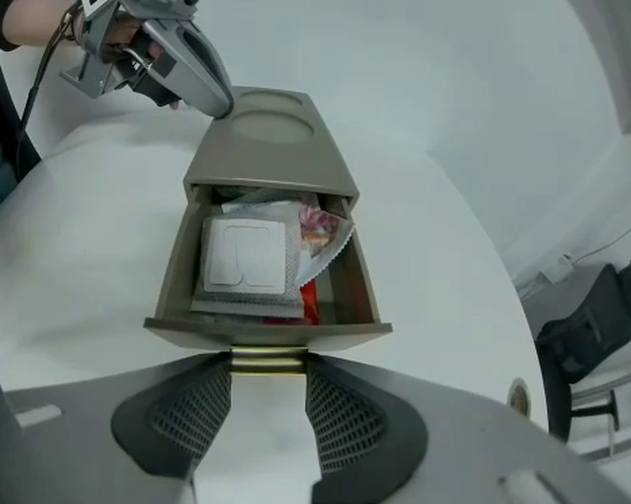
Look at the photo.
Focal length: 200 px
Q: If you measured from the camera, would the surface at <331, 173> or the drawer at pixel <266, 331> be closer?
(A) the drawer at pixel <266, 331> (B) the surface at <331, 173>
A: (A)
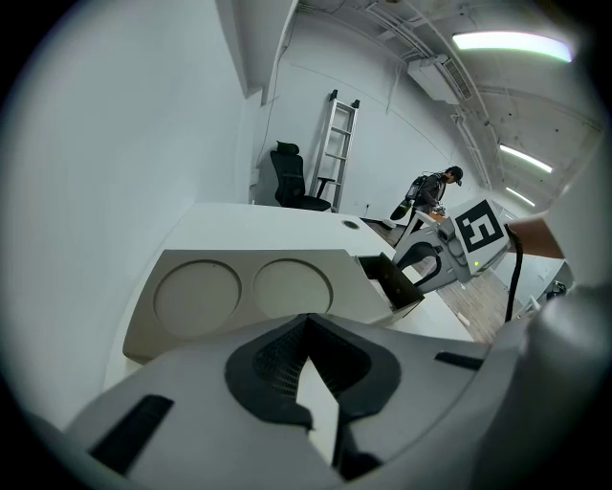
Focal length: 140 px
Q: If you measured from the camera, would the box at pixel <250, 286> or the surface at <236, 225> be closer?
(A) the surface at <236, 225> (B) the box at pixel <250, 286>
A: (B)
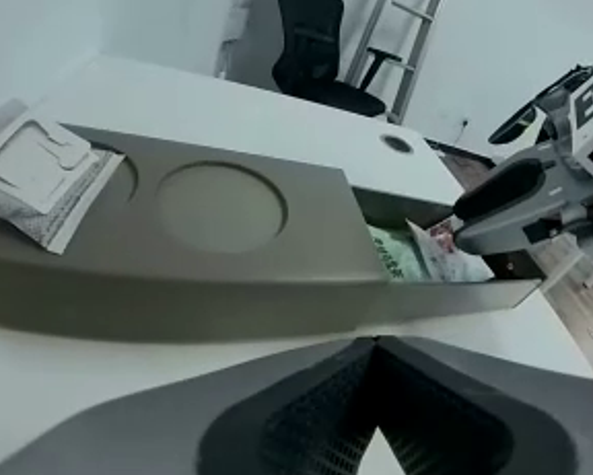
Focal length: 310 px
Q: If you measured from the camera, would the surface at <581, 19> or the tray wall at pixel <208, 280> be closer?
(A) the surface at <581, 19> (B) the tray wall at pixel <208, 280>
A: (B)
